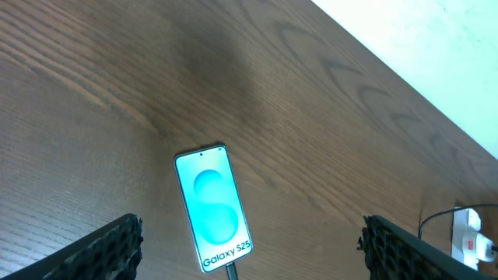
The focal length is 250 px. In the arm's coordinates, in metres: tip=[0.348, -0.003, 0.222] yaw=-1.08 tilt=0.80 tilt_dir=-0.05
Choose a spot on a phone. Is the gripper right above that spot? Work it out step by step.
Phone: pixel (212, 199)
Spot straight below the gripper: (156, 204)
Error right in the picture ≈ 0.065 m
Error up in the picture ≈ 0.006 m
Picture right, in the arm's axes = (cos(yaw), sin(yaw)) = (cos(-1.08), sin(-1.08)) = (0.471, -0.882)
Picture up, in the arm's axes = (-sin(yaw), cos(yaw)) = (0.882, 0.471)
Move = error right · picture right + error up · picture up = 0.065 · (0.471, -0.882) + 0.006 · (0.882, 0.471) = (0.036, -0.055) m
New position = tip + move = (0.348, -0.003) + (0.036, -0.055) = (0.384, -0.058) m
Distance to move = √(0.036² + (-0.055)²) = 0.066 m
Lined up (within 0.02 m)? 0.066 ≥ 0.02, so no
